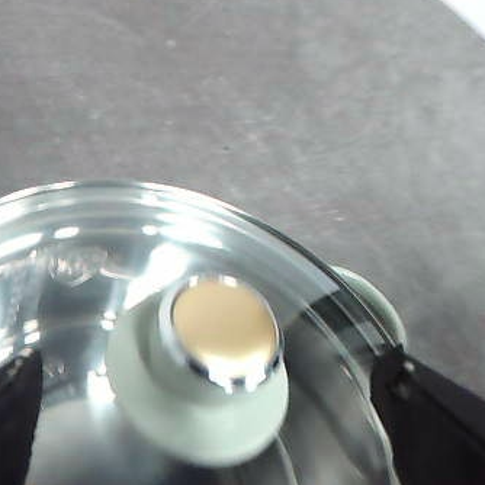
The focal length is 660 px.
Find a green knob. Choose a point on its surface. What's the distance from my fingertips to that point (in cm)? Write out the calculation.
Where the fingertips would meet: pixel (209, 369), depth ≈ 13.3 cm
Green knob: pixel (206, 359), depth ≈ 21.4 cm
Ahead = object depth − fingertip depth = 21.4 − 13.3 = 8.1 cm
Right of the fingertips ≈ -0.1 cm
Down from the fingertips ≈ 1.3 cm
Total distance = √(ahead² + right² + down²) = √(8.1² + (-0.1)² + 1.3²) = 8.2 cm
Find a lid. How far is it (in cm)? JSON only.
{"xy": [25, 337], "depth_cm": 30.5}
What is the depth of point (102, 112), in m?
0.578
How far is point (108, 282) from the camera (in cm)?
32.3
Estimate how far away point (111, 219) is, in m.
0.318
